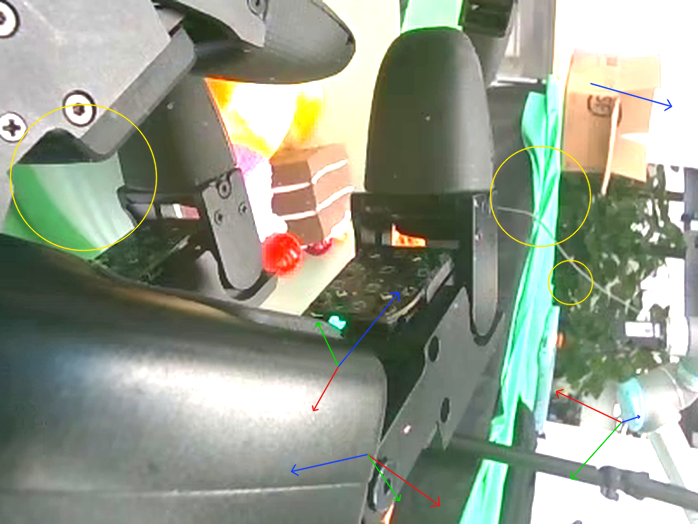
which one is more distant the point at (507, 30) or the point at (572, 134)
the point at (572, 134)
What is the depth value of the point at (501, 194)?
around 1.22 meters
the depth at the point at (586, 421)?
around 5.51 meters
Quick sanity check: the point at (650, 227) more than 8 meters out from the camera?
no
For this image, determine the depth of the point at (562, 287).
around 4.92 meters
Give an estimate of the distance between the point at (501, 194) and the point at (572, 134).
around 1.56 meters
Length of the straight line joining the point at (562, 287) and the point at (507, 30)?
around 4.85 meters
